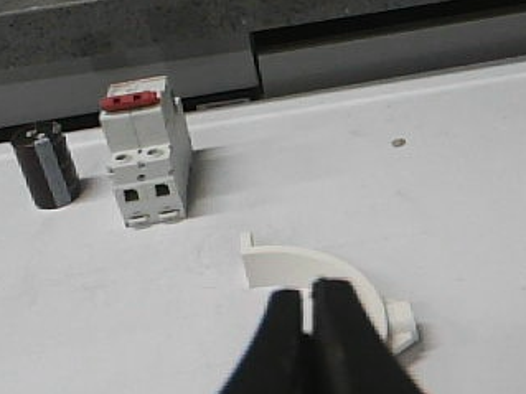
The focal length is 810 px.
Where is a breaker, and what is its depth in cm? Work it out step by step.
Location: (145, 154)
Opposite edges: (137, 79), (160, 222)
Size in the image = sqrt((160 - 137)^2 + (222 - 79)^2) = 145 px
True size: about 8.3 cm
Depth = focal length * true size / size in the image = 810 * 8.3 / 145 = 46.4 cm
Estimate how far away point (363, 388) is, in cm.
8.5
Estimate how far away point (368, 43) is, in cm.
57.3
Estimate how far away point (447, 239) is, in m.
0.41
